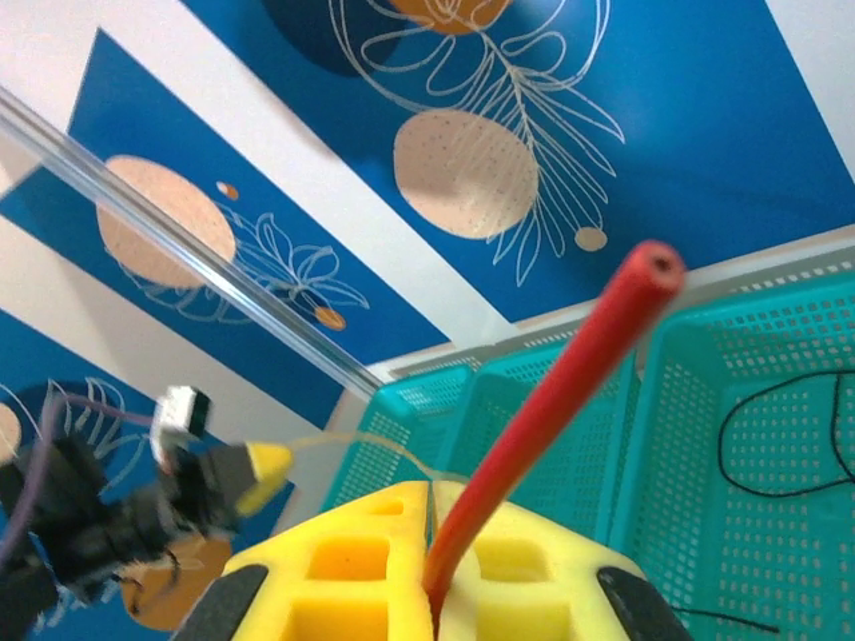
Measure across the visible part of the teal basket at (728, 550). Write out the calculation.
Real size ≈ 18.2 cm
Edges: (627, 458), (834, 458)
Apparent size = 834 - 627 = 207 px
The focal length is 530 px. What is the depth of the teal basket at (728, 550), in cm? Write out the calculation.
Depth = focal length × real size / apparent size = 530 × 18.2 / 207 = 46.6 cm
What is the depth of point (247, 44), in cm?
54.5
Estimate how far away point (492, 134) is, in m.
0.525
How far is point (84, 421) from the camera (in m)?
0.747
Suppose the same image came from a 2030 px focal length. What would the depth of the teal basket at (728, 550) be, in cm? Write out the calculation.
Depth = focal length × real size / apparent size = 2030 × 18.2 / 207 = 178.5 cm
